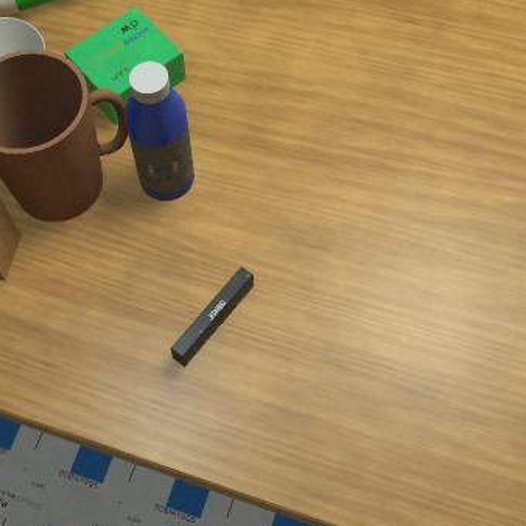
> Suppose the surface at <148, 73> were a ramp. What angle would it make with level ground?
0 degrees
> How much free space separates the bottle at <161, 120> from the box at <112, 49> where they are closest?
0.051 meters
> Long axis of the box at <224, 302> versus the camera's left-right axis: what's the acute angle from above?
53 degrees
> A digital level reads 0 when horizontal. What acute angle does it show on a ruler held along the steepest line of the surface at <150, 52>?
0 degrees
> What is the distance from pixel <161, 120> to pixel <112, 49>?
0.164 meters
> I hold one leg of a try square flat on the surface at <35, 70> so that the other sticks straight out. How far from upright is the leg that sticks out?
87 degrees
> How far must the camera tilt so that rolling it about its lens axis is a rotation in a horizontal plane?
26 degrees
